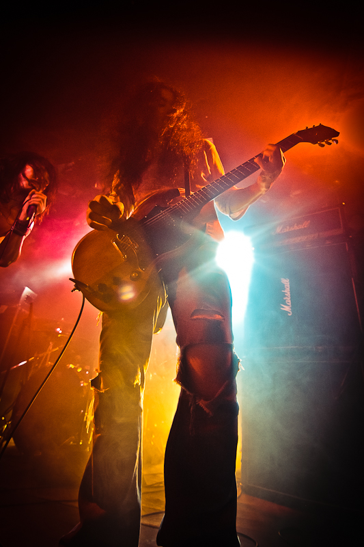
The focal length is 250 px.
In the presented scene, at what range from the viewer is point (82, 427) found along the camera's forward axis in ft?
7.89

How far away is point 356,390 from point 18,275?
10.1ft

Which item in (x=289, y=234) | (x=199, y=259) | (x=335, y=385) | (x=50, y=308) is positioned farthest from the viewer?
(x=50, y=308)

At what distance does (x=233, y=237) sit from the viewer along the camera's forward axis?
3275 mm

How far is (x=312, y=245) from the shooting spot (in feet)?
6.66

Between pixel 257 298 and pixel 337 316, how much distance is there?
0.67 m

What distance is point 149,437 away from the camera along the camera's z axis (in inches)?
106

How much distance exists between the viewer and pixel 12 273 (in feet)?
8.69

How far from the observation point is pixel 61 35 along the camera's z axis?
1970 mm

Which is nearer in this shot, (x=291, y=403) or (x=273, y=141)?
(x=291, y=403)

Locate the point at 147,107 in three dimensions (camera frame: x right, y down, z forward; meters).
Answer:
(-0.26, -1.21, 1.87)

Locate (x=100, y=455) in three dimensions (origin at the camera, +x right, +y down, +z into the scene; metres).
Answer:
(-0.32, 0.71, 1.00)

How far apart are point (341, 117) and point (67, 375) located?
140 inches

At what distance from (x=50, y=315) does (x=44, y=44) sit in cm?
254

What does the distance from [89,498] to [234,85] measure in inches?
110

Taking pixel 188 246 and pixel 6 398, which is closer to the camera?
pixel 188 246

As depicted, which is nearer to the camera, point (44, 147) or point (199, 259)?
point (199, 259)

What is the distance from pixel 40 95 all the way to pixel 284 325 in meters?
2.87

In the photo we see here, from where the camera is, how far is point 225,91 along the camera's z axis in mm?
2184

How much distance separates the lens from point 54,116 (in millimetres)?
2338

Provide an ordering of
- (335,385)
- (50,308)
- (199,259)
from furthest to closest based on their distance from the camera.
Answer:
1. (50,308)
2. (335,385)
3. (199,259)

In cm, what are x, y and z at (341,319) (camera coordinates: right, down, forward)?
(107, 31, 170)

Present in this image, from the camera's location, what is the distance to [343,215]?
1956mm
